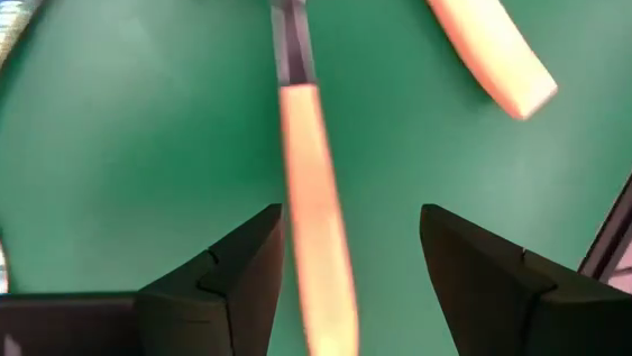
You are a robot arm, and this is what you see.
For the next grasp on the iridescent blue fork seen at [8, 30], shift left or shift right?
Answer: left
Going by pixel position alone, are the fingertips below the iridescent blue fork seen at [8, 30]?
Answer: yes
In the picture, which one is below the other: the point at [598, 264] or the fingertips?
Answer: the point at [598, 264]
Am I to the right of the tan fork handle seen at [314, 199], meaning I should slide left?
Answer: yes
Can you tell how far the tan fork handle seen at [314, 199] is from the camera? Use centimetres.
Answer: about 11.3 centimetres
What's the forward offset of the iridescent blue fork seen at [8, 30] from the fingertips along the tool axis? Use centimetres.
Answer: about 0.7 centimetres
